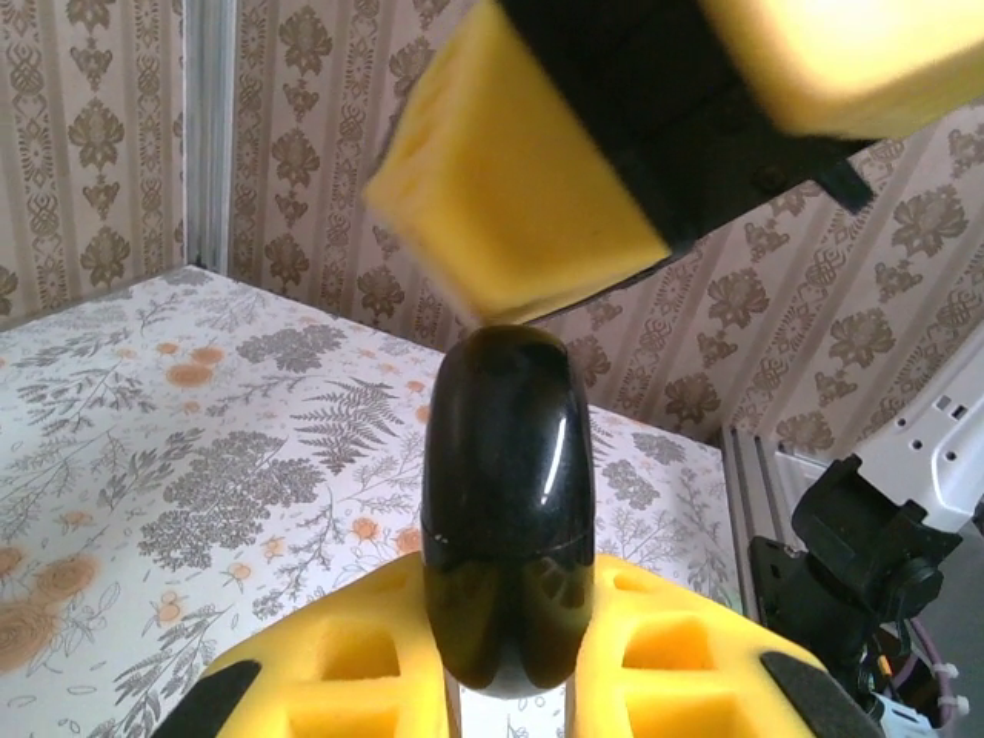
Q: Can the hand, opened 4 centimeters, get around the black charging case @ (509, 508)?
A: yes
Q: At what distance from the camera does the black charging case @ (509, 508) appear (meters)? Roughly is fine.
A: 0.06 meters
